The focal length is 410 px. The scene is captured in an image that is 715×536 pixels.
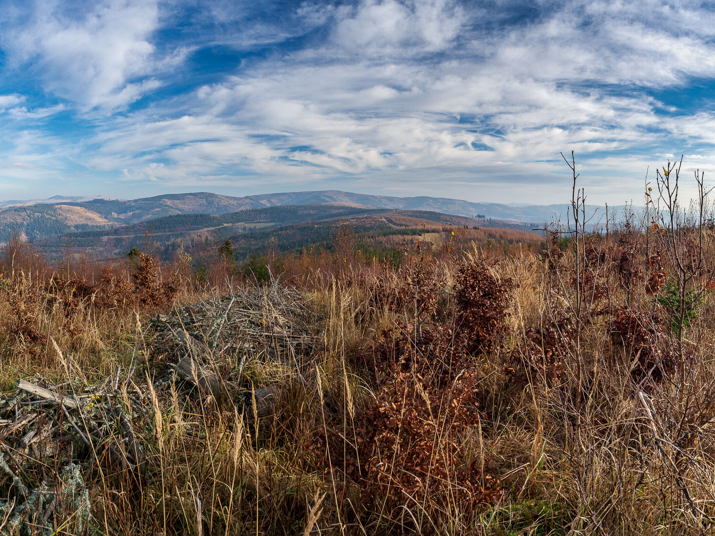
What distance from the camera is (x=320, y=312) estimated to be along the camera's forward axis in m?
5.43

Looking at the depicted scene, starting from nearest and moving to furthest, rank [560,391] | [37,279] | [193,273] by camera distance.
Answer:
[560,391] < [37,279] < [193,273]

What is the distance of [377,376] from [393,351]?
36cm

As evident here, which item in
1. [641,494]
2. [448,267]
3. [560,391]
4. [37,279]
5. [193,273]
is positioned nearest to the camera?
[641,494]

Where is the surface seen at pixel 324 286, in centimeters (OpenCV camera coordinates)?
(-59, 31, 688)

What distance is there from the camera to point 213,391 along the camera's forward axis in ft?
10.9

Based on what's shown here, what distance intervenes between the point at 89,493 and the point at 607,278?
18.0 ft

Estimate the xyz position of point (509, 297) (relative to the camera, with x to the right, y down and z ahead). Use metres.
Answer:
(1.54, 0.31, 4.53)

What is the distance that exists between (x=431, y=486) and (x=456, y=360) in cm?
139

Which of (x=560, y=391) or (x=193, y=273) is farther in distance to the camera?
(x=193, y=273)

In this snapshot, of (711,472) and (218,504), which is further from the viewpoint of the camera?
(711,472)

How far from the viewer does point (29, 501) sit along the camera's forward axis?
73.9 inches

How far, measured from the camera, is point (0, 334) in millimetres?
4122

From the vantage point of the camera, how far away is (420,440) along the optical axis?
1916 mm

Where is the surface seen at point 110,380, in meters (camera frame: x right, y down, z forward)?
(-1.91, 0.87, 2.98)

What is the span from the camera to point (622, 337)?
3.74 meters

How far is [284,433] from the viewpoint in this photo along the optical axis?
9.63 ft

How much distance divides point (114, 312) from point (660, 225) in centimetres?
628

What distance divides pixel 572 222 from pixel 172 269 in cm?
820

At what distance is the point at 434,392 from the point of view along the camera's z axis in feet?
7.52

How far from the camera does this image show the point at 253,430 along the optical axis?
10.0 feet

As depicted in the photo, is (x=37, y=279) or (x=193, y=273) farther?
(x=193, y=273)

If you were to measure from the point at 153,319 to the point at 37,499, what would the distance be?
3047 millimetres
